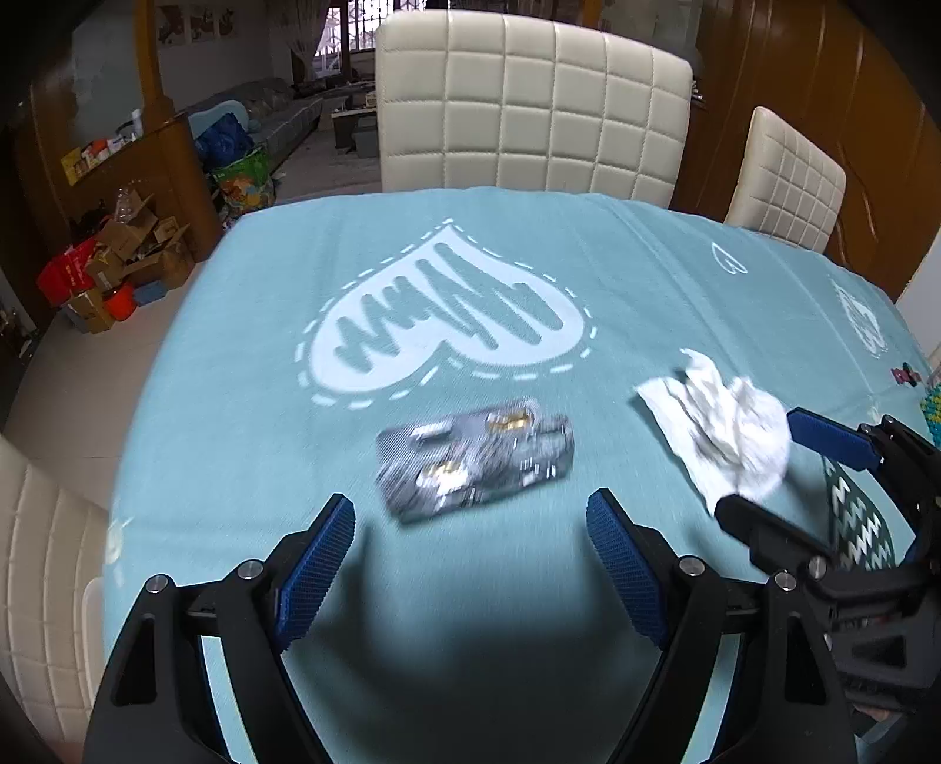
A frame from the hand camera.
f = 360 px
Query: To grasp the silver blister pack, what opening width is needed? Roughly is fine. Reply in plain English.
Result: Roughly 0.04 metres.
Query: I'd like the distance from the camera to the crumpled white tissue. Roughly is fine. Reply in plain English.
Result: It's 0.14 metres away.
Query: Please determine how far apart the crumpled white tissue at (723, 428) and the teal tablecloth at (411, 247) are. Roughly is fine. Reply in plain English.
Result: Roughly 0.22 metres.
Query: Whats the length of the silver blister pack
Roughly is fine. Reply in plain English.
Result: Around 0.07 metres long.
